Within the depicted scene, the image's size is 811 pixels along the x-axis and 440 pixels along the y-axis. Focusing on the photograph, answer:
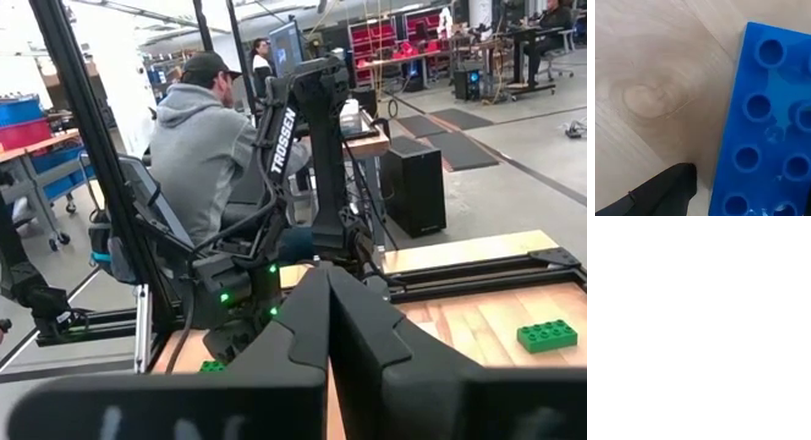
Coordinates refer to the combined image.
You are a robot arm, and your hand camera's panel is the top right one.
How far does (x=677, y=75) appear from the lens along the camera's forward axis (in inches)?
4.01

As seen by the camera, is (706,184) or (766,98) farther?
(706,184)

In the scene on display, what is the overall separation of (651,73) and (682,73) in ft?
0.04

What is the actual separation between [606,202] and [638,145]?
0.03 metres

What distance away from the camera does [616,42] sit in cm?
10.1

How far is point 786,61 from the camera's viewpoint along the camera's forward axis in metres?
0.08

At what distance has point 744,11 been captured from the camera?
98mm

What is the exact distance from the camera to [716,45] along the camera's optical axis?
100mm

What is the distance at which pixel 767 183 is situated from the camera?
0.276ft

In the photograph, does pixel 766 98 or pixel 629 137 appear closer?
pixel 766 98

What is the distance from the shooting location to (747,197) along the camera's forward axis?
0.08 meters

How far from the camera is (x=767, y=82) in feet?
0.26

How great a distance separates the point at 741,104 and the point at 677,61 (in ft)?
0.11

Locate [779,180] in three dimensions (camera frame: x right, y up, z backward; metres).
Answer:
(0.024, -0.023, -0.084)

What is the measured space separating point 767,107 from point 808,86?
1.4 cm

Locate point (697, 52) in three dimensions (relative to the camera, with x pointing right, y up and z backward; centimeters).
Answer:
(-0.2, 2.0, -10.1)

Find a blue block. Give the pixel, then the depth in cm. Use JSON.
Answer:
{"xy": [777, 161], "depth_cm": 8.3}
